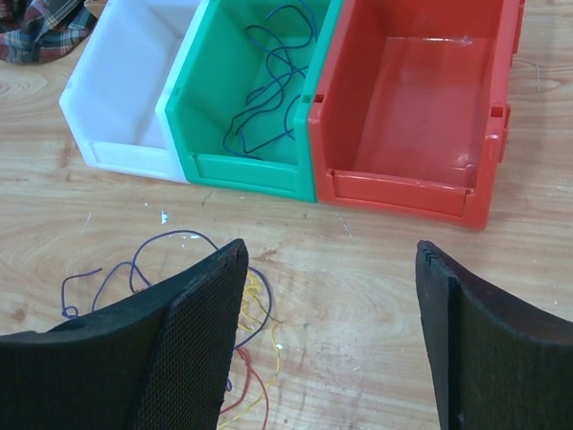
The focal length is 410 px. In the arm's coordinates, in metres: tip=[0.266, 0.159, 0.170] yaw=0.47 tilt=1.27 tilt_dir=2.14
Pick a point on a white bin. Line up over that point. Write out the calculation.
White bin: at (156, 3)
Spot straight below the gripper: (406, 307)
Offset right in the image ≈ -0.224 m
Offset up in the image ≈ 0.291 m
Image right, in the arm's axes = (cos(yaw), sin(yaw)) = (cos(0.47), sin(0.47)) = (0.892, 0.453)
Image up, in the arm's axes = (-sin(yaw), cos(yaw)) = (-0.453, 0.892)
Move = offset right · image right + offset up · image up = -0.224 · (0.892, 0.453) + 0.291 · (-0.453, 0.892) = (-0.332, 0.158) m
Target = tip + move = (0.266, 0.159) + (-0.332, 0.158) = (-0.066, 0.317) m
Length of the move = √((-0.332)² + 0.158²) = 0.368 m
Lined up already (within 0.02 m)? 0.368 ≥ 0.02, so no
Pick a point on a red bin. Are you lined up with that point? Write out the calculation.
Red bin: at (410, 109)
Spot straight below the gripper: (406, 307)
Offset right in the image ≈ 0.012 m
Offset up in the image ≈ 0.158 m
Image right, in the arm's axes = (cos(yaw), sin(yaw)) = (cos(0.47), sin(0.47)) = (0.892, 0.453)
Image up, in the arm's axes = (-sin(yaw), cos(yaw)) = (-0.453, 0.892)
Move = offset right · image right + offset up · image up = 0.012 · (0.892, 0.453) + 0.158 · (-0.453, 0.892) = (-0.061, 0.146) m
Target = tip + move = (0.266, 0.159) + (-0.061, 0.146) = (0.205, 0.305) m
Length of the move = √((-0.061)² + 0.146²) = 0.158 m
Lined up (within 0.02 m)? 0.158 ≥ 0.02, so no
